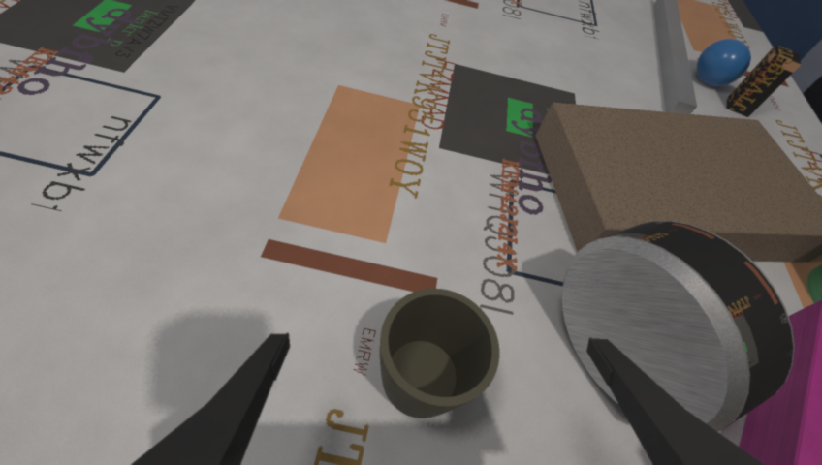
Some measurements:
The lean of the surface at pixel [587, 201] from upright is 1 deg.
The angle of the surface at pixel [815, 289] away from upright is 0 deg.
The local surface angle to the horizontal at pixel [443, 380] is 0 deg.
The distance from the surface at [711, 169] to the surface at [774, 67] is 15 centimetres.
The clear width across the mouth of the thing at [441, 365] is 4 centimetres.
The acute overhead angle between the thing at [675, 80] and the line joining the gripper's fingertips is 74 deg.
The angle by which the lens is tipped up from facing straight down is 37 deg.
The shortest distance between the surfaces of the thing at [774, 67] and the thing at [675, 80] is 4 centimetres.
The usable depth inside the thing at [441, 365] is 4 centimetres.
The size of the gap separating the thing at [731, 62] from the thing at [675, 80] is 1 centimetre.
